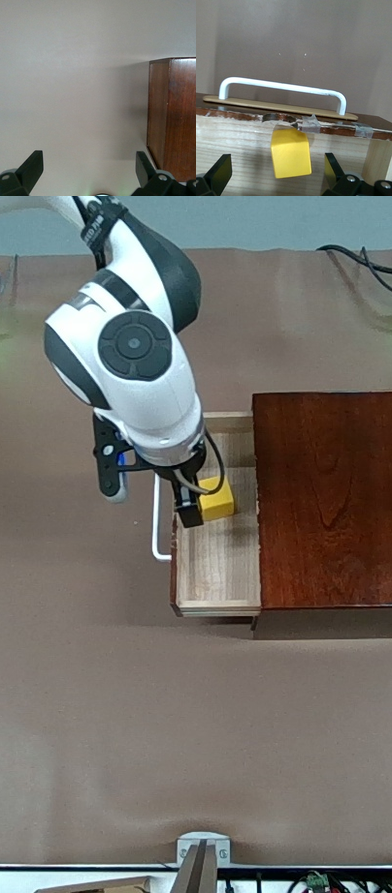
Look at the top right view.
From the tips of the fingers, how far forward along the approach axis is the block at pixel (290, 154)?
Roughly 0.032 metres.
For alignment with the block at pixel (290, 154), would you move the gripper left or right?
Right.
